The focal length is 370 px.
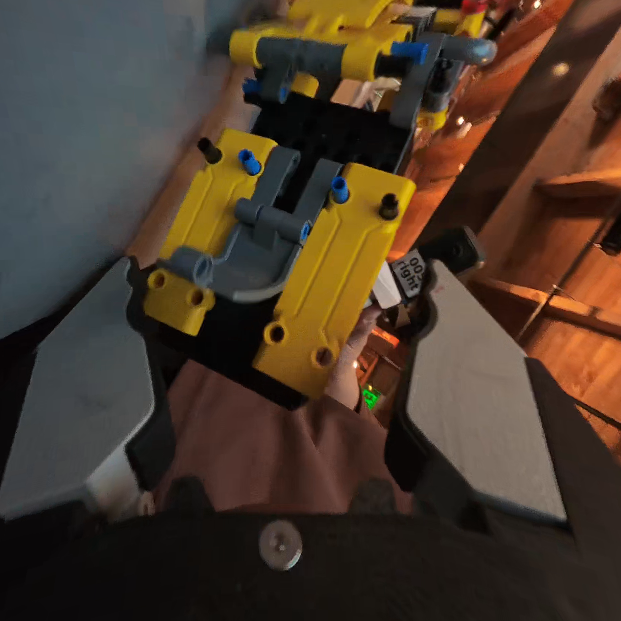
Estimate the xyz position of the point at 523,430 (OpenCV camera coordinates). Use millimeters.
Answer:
(39, 22, 74)

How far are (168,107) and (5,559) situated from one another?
0.100 meters

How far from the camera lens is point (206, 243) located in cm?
11.0

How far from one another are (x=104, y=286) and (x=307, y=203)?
0.064m

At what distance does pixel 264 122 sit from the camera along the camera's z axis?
0.380 feet

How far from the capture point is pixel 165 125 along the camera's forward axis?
0.324 feet

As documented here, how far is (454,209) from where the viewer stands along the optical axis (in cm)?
425.3

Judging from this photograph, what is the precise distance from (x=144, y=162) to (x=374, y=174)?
6.6 centimetres

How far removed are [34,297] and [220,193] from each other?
0.058 meters

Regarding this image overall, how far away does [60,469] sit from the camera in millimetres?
61

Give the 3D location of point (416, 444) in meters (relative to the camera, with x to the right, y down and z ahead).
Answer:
(0.019, 0.024, 0.071)

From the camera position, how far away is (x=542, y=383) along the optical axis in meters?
0.084

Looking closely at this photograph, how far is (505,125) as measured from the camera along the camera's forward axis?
13.403 ft

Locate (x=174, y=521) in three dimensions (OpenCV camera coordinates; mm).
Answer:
(-20, 29, 53)

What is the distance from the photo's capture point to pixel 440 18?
4.42 inches

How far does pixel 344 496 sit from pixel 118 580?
22.2 cm

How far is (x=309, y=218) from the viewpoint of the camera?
0.105m
